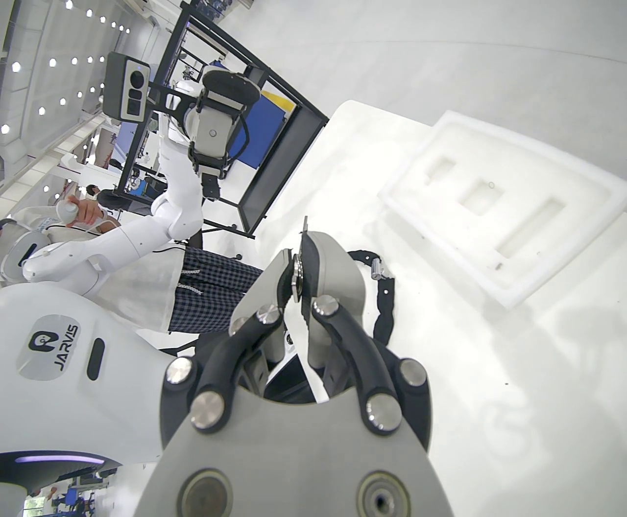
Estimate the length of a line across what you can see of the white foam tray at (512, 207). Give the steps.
Physical span ≈ 20.4 cm
Edge pixels: (451, 257), (548, 145)
Span in pixels = √((548 − 451)² + (257 − 145)²) = 148 px
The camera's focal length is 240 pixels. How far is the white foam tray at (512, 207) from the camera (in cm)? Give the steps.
Distance from the camera = focal length × physical span ÷ span in pixels = 240 × 20.4 ÷ 148 = 33.1 cm
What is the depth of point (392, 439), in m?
0.053
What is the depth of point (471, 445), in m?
0.308
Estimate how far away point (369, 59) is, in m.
1.672
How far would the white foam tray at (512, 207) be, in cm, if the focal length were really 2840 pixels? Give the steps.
Distance from the camera = focal length × physical span ÷ span in pixels = 2840 × 20.4 ÷ 148 = 391.5 cm
